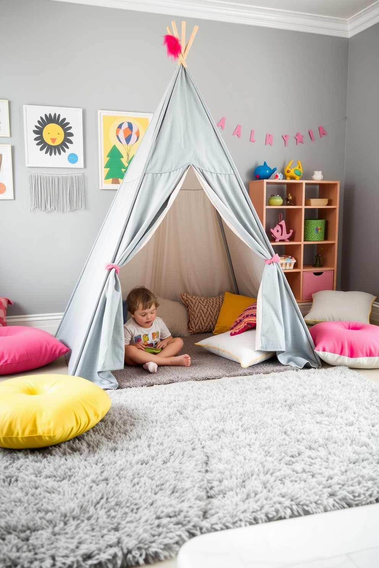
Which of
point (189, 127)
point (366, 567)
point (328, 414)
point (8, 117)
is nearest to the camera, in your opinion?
point (366, 567)

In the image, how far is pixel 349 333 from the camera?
2934mm

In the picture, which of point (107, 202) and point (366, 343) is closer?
point (366, 343)

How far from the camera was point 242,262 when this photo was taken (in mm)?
3504

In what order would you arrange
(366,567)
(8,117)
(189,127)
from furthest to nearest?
(8,117)
(189,127)
(366,567)

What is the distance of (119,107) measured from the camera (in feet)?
12.4

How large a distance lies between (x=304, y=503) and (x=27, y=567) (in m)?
0.87

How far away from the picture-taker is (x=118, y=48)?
3.73m

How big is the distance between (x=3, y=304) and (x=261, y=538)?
9.34 ft

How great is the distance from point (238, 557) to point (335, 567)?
0.76 feet

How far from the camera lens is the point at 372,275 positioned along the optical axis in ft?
13.8

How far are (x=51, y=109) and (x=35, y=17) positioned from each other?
0.69 m

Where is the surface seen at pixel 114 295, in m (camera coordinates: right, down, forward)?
(-0.43, 0.07, 2.61)

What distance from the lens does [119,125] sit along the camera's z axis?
12.4 feet

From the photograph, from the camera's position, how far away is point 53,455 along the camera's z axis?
184cm

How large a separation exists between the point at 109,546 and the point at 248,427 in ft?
2.98

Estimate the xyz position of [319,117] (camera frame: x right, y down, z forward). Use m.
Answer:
(1.22, -1.57, 4.32)

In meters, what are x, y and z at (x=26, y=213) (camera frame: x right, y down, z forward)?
(-1.30, -0.57, 3.67)

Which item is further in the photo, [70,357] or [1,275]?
[1,275]

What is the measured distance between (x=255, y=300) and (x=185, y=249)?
701mm

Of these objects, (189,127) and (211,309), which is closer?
(189,127)

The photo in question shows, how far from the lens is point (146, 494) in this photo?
1.57 m

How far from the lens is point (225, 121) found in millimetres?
4051
